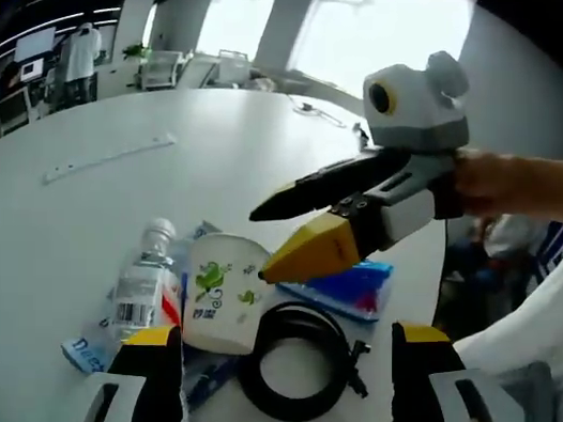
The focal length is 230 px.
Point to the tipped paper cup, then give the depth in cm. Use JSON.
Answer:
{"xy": [215, 307], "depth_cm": 13.5}

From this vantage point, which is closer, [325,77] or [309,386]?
[309,386]

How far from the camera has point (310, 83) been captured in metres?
2.264

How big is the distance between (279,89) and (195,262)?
2.253 m

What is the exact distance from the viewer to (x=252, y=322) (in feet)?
0.468

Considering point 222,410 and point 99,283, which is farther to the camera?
point 99,283

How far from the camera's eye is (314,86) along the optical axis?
2249 millimetres

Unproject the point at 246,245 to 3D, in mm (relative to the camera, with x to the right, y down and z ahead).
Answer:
(-27, 27, 174)

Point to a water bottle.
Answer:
(138, 288)

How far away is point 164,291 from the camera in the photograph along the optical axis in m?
0.133

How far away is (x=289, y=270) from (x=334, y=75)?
259.7cm

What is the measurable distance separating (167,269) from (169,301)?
0.025m

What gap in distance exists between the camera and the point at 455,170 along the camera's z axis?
0.412 ft

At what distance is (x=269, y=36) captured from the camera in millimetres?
2321

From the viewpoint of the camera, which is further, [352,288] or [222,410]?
[352,288]

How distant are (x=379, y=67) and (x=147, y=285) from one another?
2.474 meters

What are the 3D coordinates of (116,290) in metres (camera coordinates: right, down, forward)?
(-0.118, 0.053, 0.123)

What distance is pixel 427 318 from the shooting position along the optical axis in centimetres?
25.4

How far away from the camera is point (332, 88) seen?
2131mm
